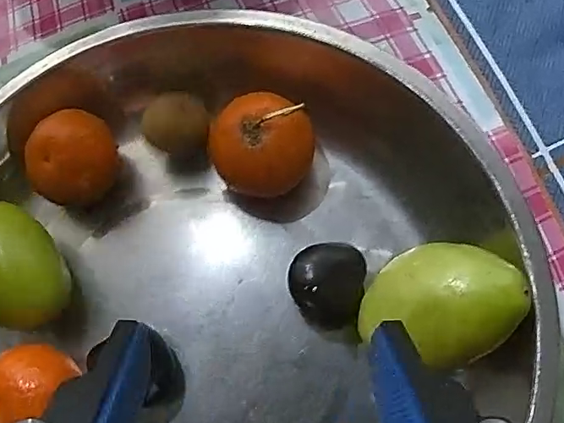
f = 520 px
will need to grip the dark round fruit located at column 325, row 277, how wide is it 2.4 centimetres
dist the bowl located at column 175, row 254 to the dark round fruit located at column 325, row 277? 6.0 centimetres
